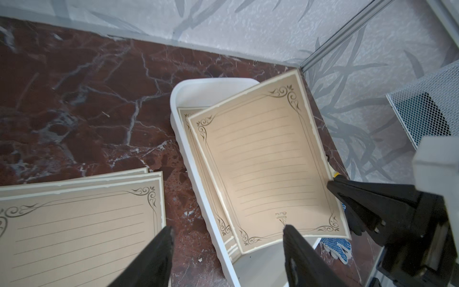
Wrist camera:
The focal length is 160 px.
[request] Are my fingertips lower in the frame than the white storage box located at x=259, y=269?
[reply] no
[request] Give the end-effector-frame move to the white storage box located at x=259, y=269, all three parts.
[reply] 5.5 cm right, 23.1 cm down, 9.8 cm forward
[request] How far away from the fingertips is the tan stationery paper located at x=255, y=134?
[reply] 15.7 cm
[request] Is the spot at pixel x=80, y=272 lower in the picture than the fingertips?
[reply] yes
